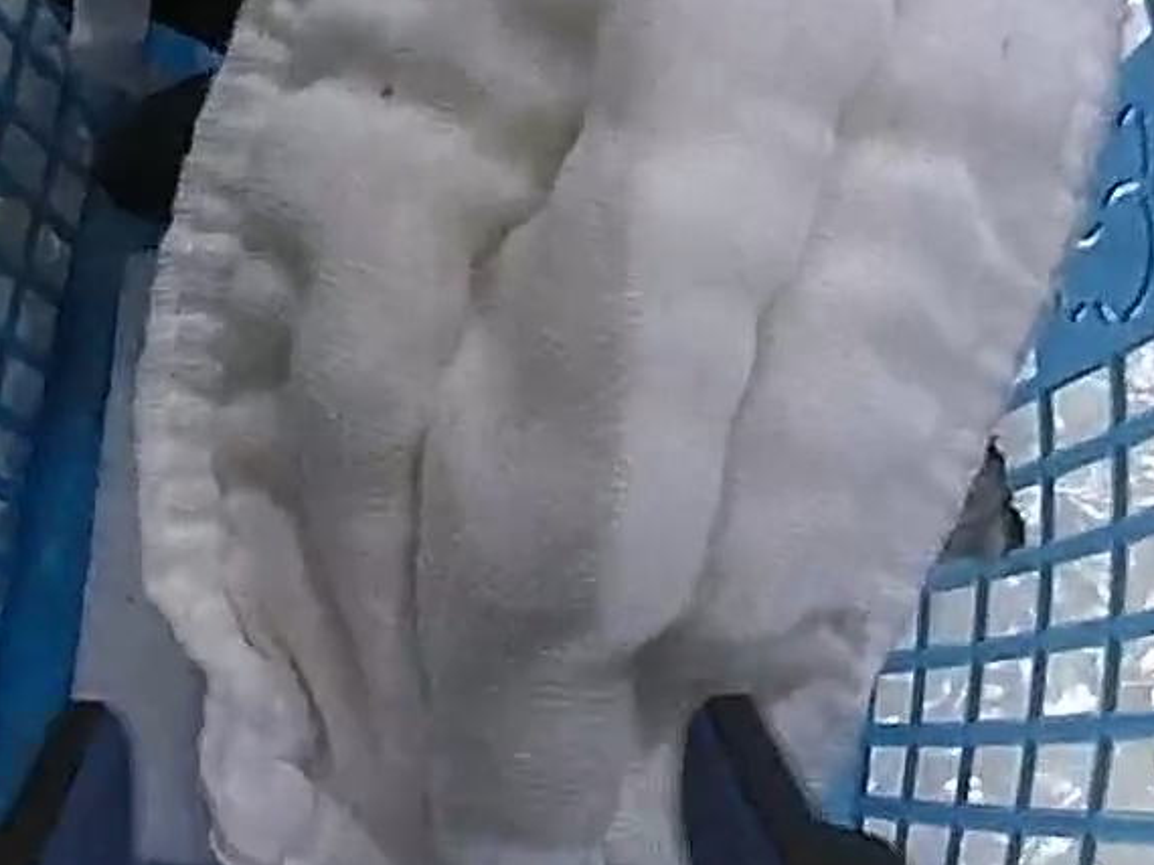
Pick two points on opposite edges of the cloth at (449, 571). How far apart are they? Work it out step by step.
Physical size ~ 8.5 cm
Edges: (133, 468), (861, 706)
Size in the image = sqrt((861 - 133)**2 + (706 - 468)**2) = 766 px
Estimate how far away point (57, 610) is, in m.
0.198
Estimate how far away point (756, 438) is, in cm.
11.8
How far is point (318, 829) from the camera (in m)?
0.127
